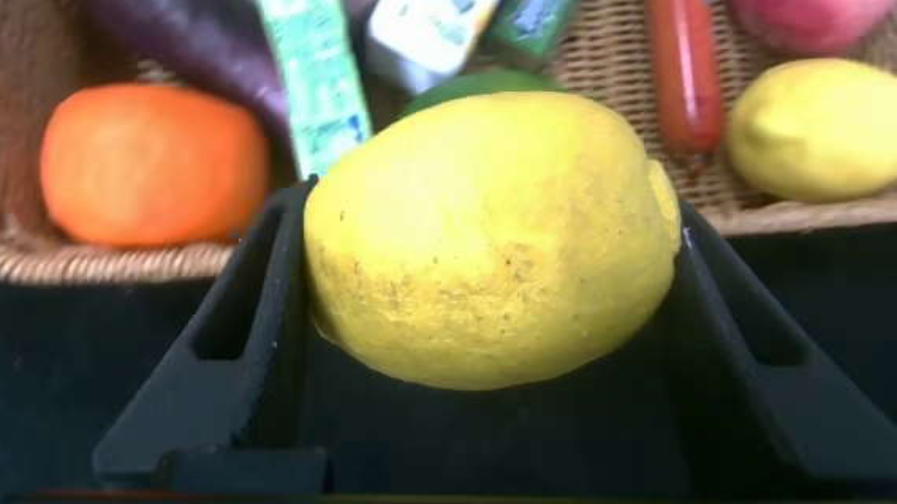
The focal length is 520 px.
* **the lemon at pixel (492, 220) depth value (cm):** 8.1
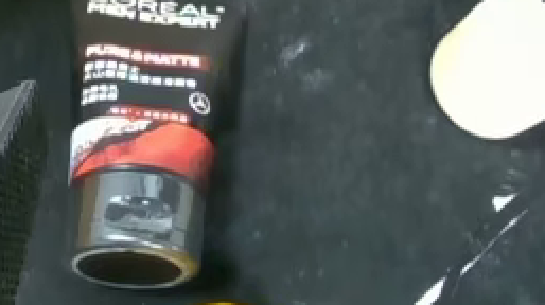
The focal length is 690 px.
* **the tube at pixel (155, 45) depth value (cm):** 27.4
